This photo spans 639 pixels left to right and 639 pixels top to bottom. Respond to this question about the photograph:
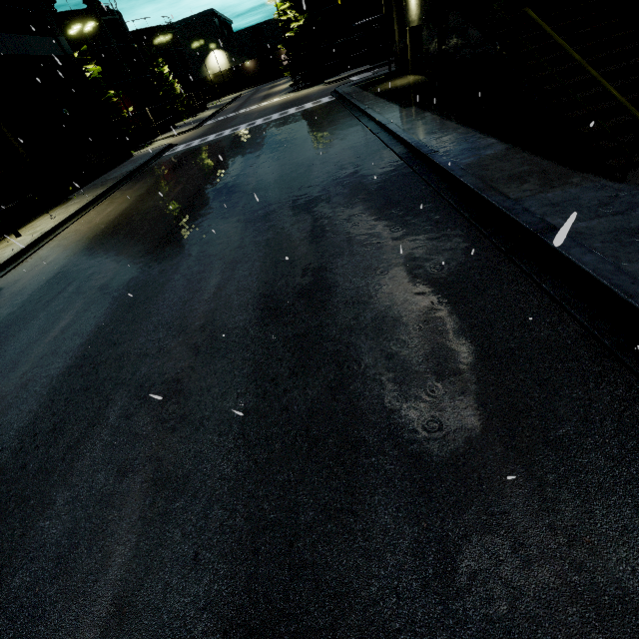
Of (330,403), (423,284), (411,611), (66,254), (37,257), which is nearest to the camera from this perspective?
(411,611)

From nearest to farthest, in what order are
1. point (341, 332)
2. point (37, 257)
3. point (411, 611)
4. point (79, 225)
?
point (411, 611) → point (341, 332) → point (37, 257) → point (79, 225)

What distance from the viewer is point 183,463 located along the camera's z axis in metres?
3.73

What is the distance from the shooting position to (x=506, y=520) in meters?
2.55

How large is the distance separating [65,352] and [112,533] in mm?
4485

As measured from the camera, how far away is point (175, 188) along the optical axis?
603 inches

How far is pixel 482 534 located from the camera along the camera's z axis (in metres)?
2.52

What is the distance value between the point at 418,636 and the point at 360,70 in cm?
4248

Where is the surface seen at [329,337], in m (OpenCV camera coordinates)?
(0.15, 0.27, 4.67)

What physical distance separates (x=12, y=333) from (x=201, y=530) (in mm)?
7946

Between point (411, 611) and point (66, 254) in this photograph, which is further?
point (66, 254)

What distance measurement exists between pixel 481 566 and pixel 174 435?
3517 millimetres

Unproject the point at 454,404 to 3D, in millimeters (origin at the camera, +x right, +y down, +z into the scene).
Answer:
(1437, 906, 3393)

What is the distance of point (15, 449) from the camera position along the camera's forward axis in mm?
4652

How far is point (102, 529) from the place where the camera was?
11.1 ft

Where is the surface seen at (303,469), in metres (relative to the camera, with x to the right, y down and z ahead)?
(-0.17, 1.55, 3.30)

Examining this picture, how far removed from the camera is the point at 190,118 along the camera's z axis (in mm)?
51188

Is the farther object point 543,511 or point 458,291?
point 458,291

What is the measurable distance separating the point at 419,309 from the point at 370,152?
872 cm

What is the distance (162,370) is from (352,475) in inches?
140

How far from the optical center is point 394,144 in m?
10.9

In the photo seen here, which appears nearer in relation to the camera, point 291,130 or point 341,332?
point 341,332

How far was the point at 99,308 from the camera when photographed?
752 centimetres
